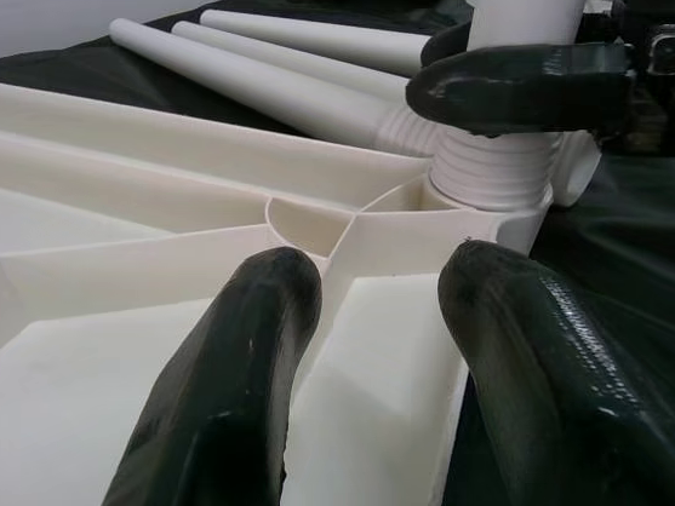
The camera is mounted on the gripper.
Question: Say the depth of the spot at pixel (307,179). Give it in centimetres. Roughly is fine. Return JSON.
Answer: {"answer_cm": 22}

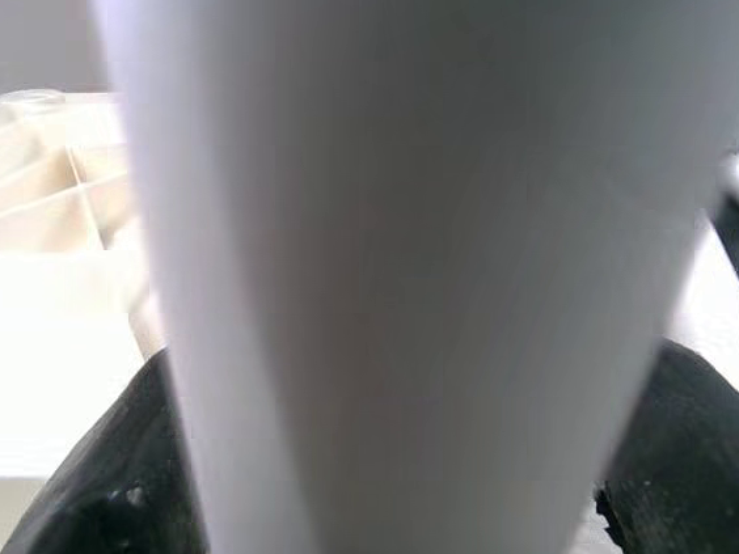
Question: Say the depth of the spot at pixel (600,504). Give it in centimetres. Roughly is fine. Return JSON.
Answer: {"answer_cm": 9}

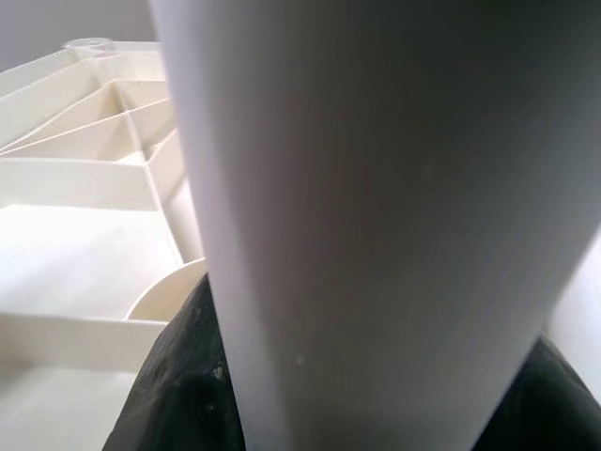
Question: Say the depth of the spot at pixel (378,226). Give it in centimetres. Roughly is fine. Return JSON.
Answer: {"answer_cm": 5}

